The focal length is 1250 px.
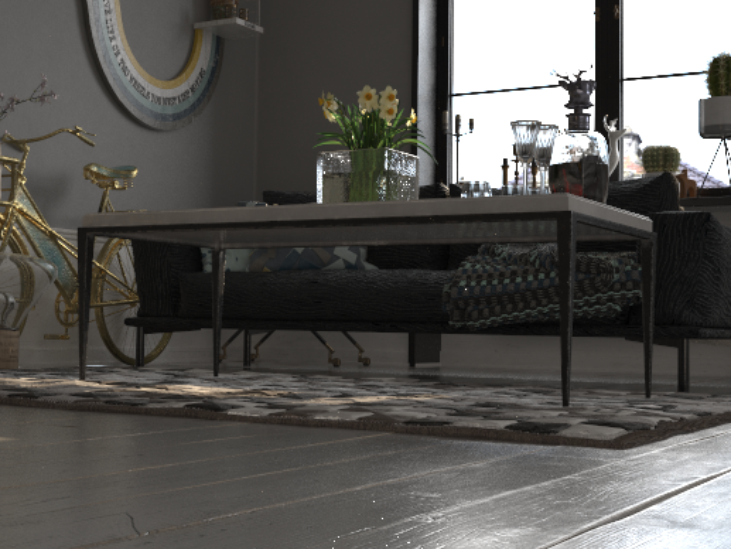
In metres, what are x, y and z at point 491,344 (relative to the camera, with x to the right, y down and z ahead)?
(0.63, 0.35, 6.44)

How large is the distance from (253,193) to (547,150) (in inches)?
141

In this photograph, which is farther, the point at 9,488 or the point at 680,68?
the point at 680,68

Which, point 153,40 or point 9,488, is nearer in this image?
point 9,488

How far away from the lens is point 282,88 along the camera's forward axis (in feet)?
22.1

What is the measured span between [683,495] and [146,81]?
15.4 feet

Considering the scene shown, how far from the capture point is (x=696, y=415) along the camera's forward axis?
9.01 ft

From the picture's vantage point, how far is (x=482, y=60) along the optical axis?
39.7 metres

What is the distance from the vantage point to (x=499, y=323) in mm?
4224

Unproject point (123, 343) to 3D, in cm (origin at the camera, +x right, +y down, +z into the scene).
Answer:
(-113, 32, 576)

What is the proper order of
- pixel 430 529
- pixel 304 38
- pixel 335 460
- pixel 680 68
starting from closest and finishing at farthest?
pixel 430 529 < pixel 335 460 < pixel 304 38 < pixel 680 68

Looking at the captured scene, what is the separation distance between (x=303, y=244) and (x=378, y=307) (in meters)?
0.57

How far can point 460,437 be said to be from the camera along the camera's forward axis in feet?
7.50

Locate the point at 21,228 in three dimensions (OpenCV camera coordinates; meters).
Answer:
(-1.36, -0.18, 4.86)

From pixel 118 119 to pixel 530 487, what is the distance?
4.49m

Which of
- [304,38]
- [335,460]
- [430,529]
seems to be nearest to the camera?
[430,529]

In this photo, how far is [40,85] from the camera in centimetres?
525

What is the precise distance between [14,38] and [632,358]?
3.21m

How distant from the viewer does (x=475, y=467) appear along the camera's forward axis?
179 centimetres

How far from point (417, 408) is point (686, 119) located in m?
35.6

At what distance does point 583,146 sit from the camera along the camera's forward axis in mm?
3433

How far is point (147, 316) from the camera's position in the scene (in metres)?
5.04

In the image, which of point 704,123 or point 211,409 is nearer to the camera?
point 211,409
